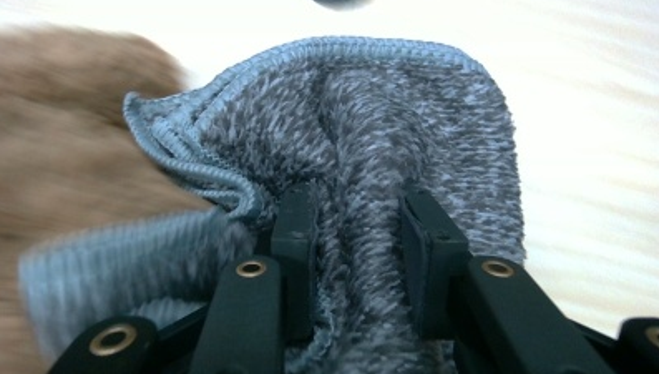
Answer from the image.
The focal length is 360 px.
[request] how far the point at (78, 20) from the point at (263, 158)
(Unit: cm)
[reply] 20.6 centimeters
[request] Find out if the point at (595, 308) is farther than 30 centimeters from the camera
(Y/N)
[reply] N
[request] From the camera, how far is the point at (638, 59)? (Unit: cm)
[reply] 22.8 centimeters
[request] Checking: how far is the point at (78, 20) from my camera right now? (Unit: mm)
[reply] 236 millimeters
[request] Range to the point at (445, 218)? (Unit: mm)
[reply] 86 millimeters
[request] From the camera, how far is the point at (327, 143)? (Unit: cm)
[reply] 12.6 centimeters
